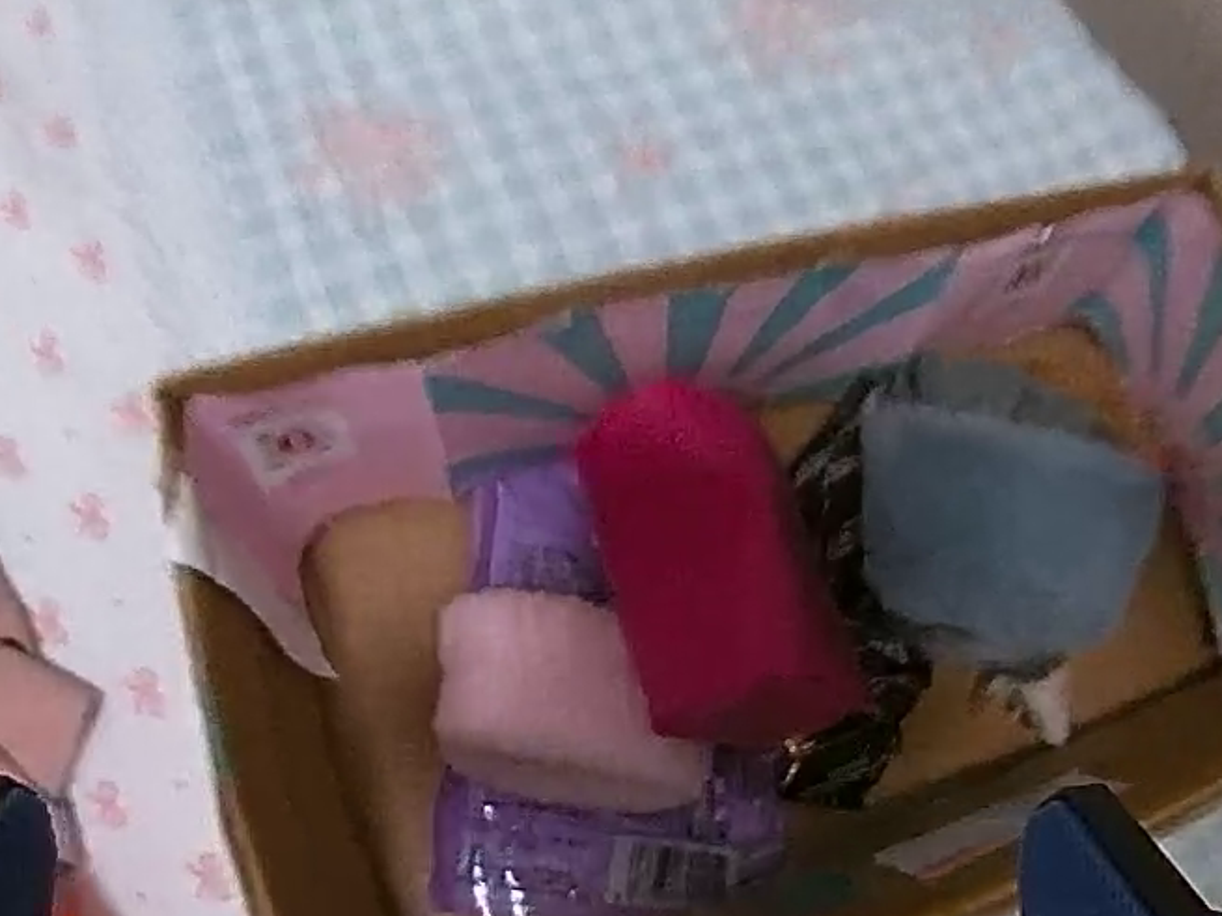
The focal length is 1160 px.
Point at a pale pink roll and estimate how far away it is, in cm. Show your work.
Position in the image: (543, 704)
Edge pixels: (557, 805), (588, 604)
Size in pixels = √((588 − 557)² + (805 − 604)²) = 203 px
True size ≈ 5.7 cm
Depth = focal length × true size ÷ size in pixels = 1160 × 5.7 ÷ 203 = 32.6 cm
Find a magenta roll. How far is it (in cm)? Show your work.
Position in the image: (711, 573)
Edge pixels: (650, 382), (773, 750)
Size in pixels = √((773 − 650)² + (750 − 382)²) = 388 px
True size ≈ 10.7 cm
Depth = focal length × true size ÷ size in pixels = 1160 × 10.7 ÷ 388 = 32.0 cm
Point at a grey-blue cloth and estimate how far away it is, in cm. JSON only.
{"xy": [1000, 545], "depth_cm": 26.5}
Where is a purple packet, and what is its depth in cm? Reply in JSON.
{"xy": [581, 853], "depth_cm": 31.7}
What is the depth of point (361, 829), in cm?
31.8
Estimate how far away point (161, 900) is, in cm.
32.0
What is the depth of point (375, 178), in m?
0.39
